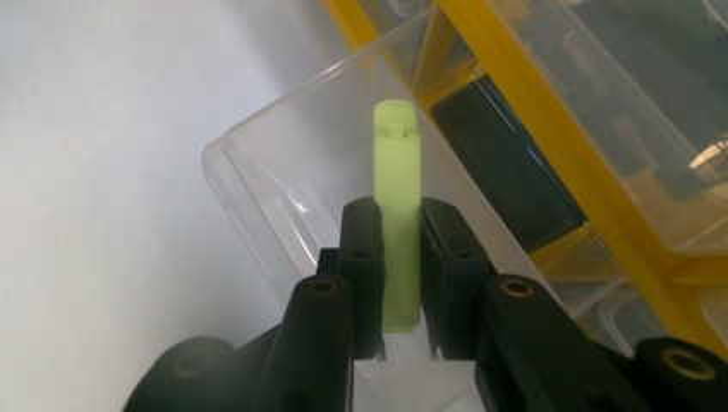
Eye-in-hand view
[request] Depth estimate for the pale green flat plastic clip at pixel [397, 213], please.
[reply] About 8.8 centimetres.
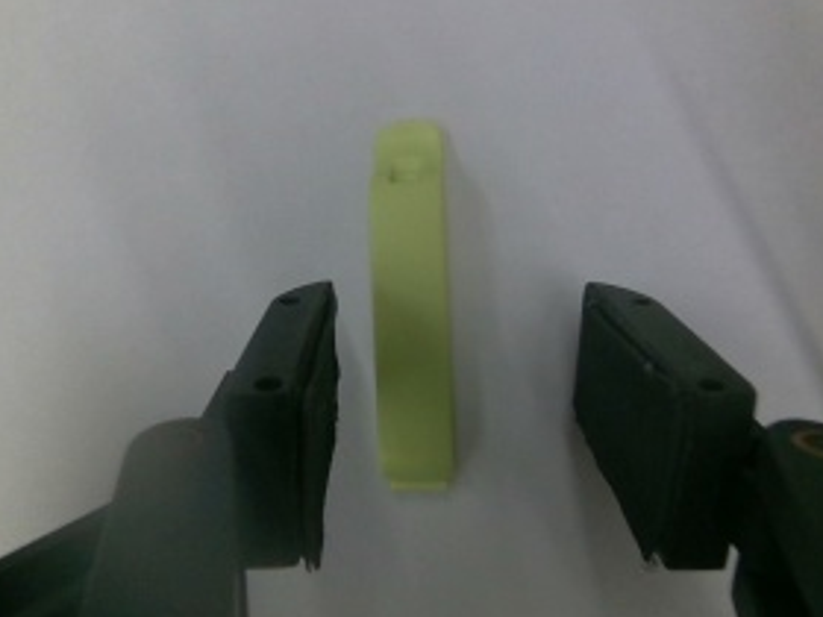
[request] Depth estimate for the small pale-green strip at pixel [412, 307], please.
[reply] About 11.1 centimetres.
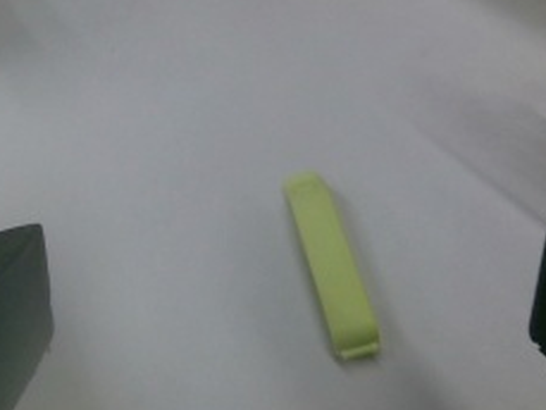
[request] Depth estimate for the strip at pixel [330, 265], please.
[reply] About 15.6 centimetres.
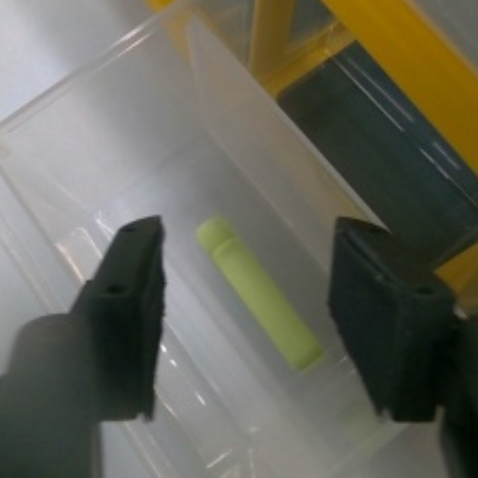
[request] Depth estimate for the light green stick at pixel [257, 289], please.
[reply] About 17.3 centimetres.
